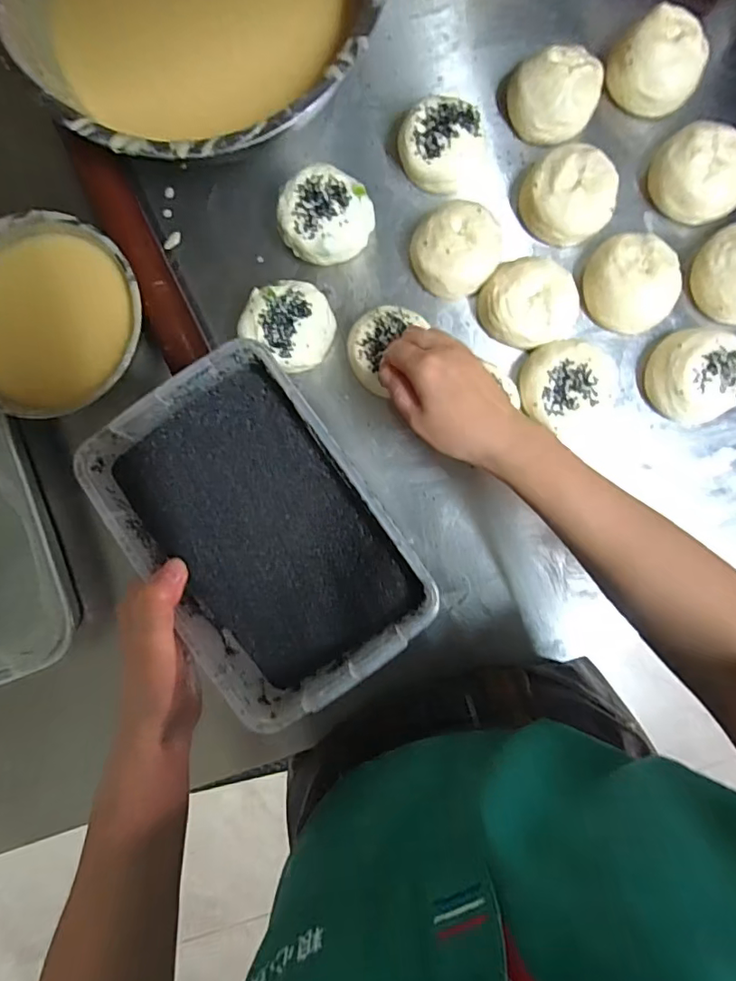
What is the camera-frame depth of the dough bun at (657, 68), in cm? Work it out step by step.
Opposite edges: (695, 16), (616, 106)
True size parallel to the image plane ≈ 10.6 cm
Size in the image = √((695 - 616)² + (106 - 16)²) = 120 px
Focal length ≈ 530 px
Depth = focal length · true size / size in the image = 530 · 10.6 / 120 = 46.8 cm
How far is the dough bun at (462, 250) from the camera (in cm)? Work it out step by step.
Opposite edges: (456, 200), (456, 300)
True size parallel to the image plane ≈ 9.0 cm
Size in the image = 300 - 200 = 100 px
Depth = focal length · true size / size in the image = 530 · 9.0 / 100 = 47.7 cm
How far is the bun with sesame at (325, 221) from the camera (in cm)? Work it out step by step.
Opposite edges: (325, 164), (325, 267)
True size parallel to the image plane ≈ 9.2 cm
Size in the image = 267 - 164 = 103 px
Depth = focal length · true size / size in the image = 530 · 9.2 / 103 = 47.3 cm
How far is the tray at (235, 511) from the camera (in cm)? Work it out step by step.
Opposite edges: (150, 392), (359, 685)
True size parallel to the image plane ≈ 22.8 cm
Size in the image = √((359 - 150)² + (685 - 392)²) = 360 px
Depth = focal length · true size / size in the image = 530 · 22.8 / 360 = 33.6 cm
